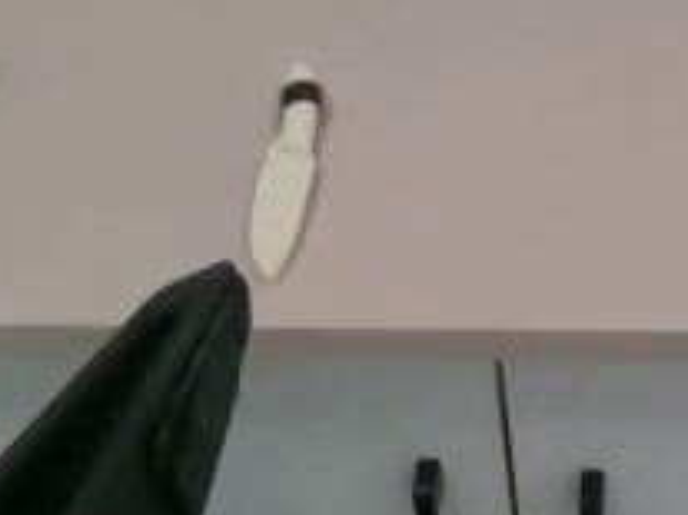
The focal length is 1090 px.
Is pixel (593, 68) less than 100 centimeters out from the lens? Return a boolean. true
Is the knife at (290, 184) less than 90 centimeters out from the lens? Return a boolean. true
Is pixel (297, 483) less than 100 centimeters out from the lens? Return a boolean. true
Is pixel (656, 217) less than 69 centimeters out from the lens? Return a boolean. true
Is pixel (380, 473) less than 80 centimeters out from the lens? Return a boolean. true
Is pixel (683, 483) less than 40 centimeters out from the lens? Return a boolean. false
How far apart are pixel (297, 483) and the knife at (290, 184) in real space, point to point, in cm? 15.0
